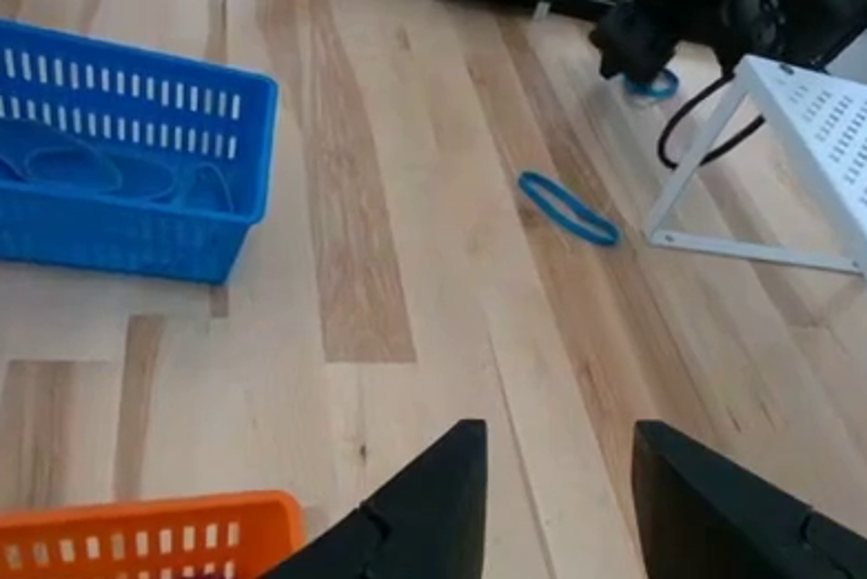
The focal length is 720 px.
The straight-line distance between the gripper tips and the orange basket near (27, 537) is 18.7 centimetres.
